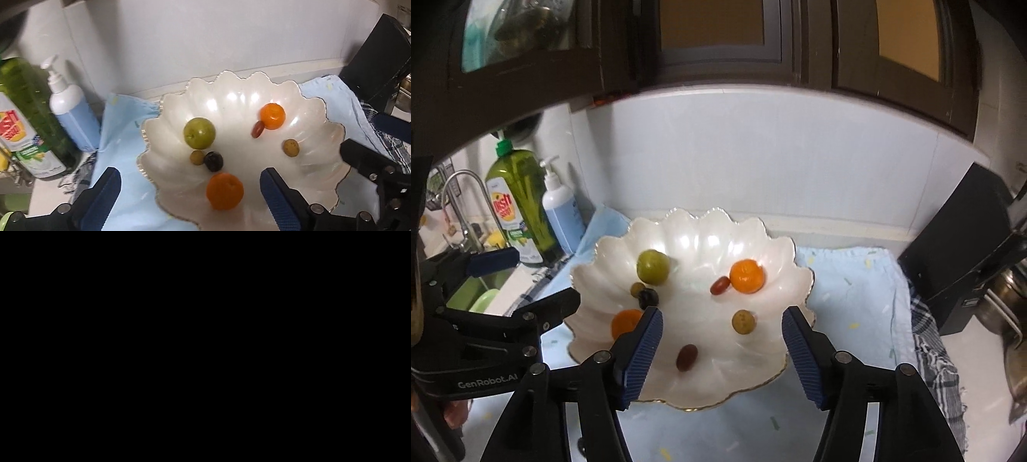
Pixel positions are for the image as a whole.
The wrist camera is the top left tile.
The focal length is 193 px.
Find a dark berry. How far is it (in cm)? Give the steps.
Pixel: (214, 161)
Endpoints: (206, 154), (221, 169)
Size in pixels = √((221 − 206)² + (169 − 154)²) = 21 px
True size ≈ 2.9 cm
Distance from the camera = focal length × true size / size in pixels = 193 × 2.9 / 21 = 26.7 cm
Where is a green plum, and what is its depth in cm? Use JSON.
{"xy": [199, 133], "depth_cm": 27.0}
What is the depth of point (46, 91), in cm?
23.8
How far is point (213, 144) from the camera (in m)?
0.300
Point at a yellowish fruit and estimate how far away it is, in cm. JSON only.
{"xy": [291, 147], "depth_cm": 25.1}
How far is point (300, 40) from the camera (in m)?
0.333
